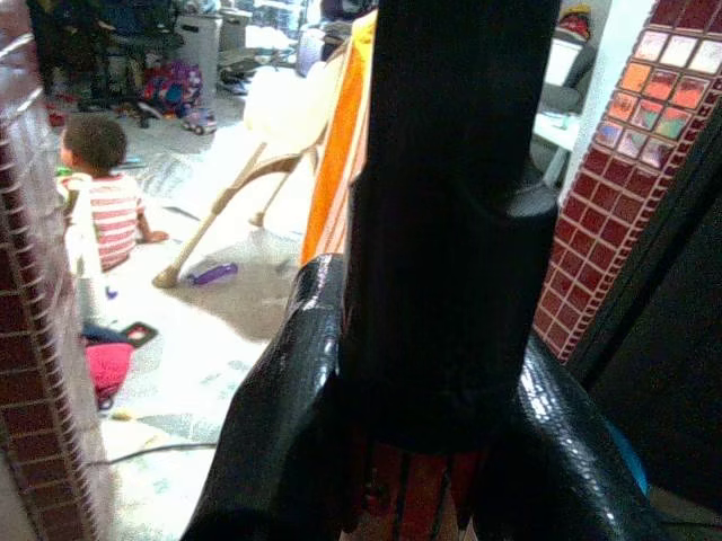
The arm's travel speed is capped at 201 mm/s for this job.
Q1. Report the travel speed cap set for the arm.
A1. The arm's travel speed is capped at 201 mm/s.

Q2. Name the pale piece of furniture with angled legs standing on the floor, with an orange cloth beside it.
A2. A chair

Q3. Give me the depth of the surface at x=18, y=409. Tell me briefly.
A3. About 19.5 inches from the camera.

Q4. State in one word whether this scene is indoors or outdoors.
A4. Indoors

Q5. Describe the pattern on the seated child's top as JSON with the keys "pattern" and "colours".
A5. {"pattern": "stripes", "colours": ["red", "white"]}

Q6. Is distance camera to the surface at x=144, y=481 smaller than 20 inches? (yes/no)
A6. No.

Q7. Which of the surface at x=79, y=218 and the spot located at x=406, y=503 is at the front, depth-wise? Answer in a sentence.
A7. The spot located at x=406, y=503 is nearer the lens.

